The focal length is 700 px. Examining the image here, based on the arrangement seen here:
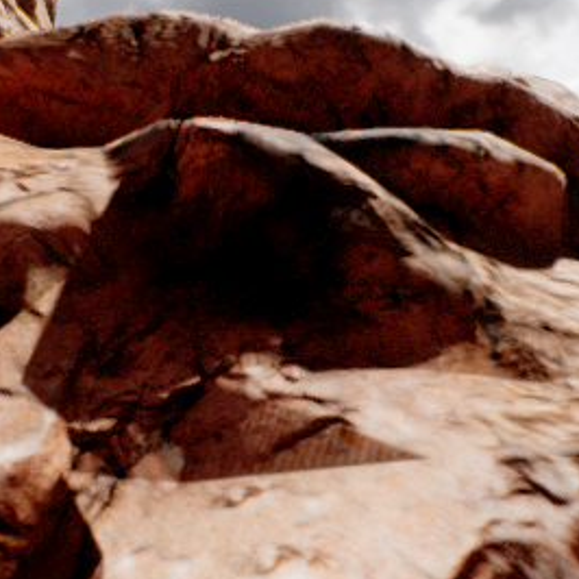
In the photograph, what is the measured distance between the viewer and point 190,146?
16555mm

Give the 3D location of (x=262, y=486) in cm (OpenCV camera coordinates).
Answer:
(-46, 311, 1106)

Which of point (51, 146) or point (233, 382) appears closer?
point (233, 382)

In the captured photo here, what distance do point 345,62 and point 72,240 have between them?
1081 cm

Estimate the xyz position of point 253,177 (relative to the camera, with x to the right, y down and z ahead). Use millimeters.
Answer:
(-870, -2595, 15977)

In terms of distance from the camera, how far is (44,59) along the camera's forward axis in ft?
74.0

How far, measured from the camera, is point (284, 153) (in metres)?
16.6

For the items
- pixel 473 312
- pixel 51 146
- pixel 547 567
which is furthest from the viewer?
pixel 51 146

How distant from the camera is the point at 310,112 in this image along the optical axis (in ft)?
71.3

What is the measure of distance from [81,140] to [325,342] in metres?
13.5

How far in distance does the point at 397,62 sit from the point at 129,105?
8767 millimetres

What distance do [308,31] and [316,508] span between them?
664 inches

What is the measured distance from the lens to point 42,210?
49.2ft

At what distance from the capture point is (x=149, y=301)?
14903 millimetres

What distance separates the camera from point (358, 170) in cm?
1760

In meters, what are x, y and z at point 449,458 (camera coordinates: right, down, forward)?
(2.41, 2.57, 10.92)

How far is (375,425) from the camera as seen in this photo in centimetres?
1167

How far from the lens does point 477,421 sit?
11960 millimetres

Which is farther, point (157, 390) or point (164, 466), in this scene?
point (157, 390)

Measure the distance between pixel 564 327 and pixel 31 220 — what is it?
11266 mm

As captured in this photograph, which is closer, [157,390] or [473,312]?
[157,390]

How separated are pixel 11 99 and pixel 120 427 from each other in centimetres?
1569

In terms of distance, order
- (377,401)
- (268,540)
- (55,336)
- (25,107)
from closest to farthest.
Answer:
1. (268,540)
2. (377,401)
3. (55,336)
4. (25,107)
